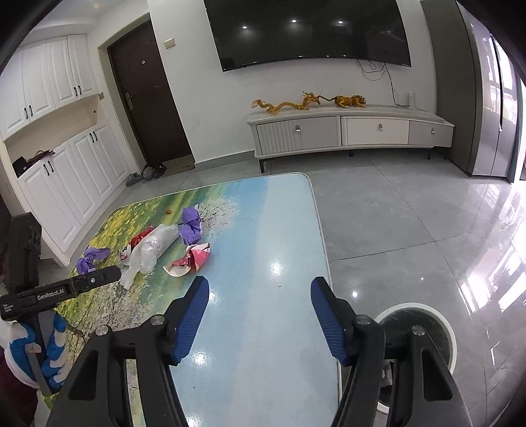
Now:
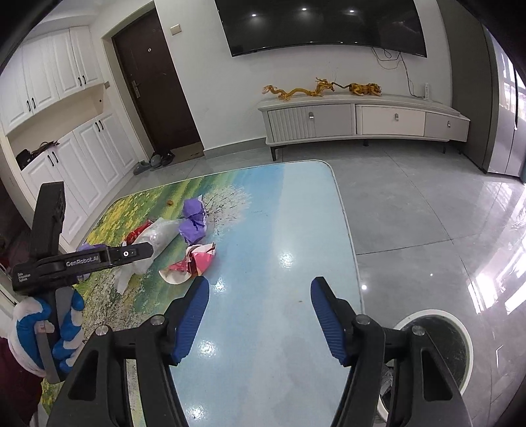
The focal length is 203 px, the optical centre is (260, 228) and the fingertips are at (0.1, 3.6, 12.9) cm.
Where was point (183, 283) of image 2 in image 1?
[184, 275]
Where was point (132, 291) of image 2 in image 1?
[137, 286]
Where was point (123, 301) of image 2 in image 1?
[129, 296]
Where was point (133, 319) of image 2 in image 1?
[139, 309]
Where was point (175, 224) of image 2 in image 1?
[173, 229]
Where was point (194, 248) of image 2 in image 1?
[193, 247]
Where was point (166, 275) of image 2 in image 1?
[169, 270]
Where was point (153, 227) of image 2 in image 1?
[154, 233]
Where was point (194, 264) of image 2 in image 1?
[192, 259]
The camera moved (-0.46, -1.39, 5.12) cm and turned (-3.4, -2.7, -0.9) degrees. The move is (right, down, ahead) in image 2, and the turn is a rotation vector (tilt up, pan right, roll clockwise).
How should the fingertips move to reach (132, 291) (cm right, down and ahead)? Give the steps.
Match in image 1: (137, 286)
Lens distortion: too large to triangulate
Depth ≈ 23.2 cm
Right of the camera ≈ -17.8 cm
Down from the camera ≈ 8.7 cm
Offset = (right, down, depth) − fingertips = (-17.8, 8.7, 23.2) − (0.1, 3.6, 12.9) = (-17.9, 5.1, 10.3) cm
Would closing now pinch that exact spot? no
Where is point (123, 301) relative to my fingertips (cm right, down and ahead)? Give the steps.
Match in image 1: (129, 296)
Lens distortion: too large to triangulate
Depth ≈ 22.2 cm
Right of the camera ≈ -19.1 cm
Down from the camera ≈ 10.2 cm
Offset = (right, down, depth) − fingertips = (-19.1, 10.2, 22.2) − (0.1, 3.6, 12.9) = (-19.2, 6.6, 9.3) cm
Would closing now pinch that exact spot? no
